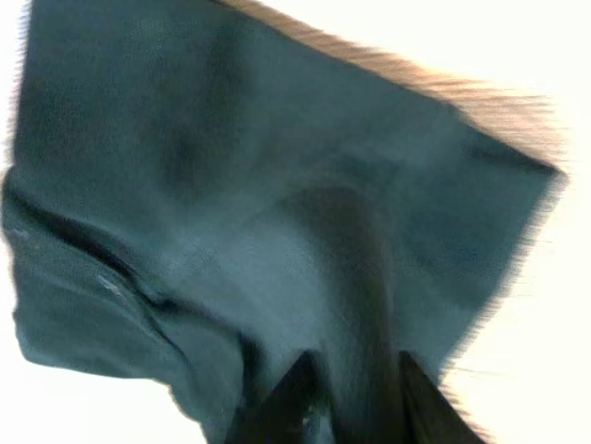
Input: Estimate the sideways and vertical offset of the black cloth near x=265, y=210 from the gripper's line of sight. (Unit: centimeters) Don't use digits.
Output: left four centimetres; up zero centimetres
Input: What depth does the camera see the black cloth near x=265, y=210 at, in centimeters? Don't use digits.
Output: seventeen centimetres
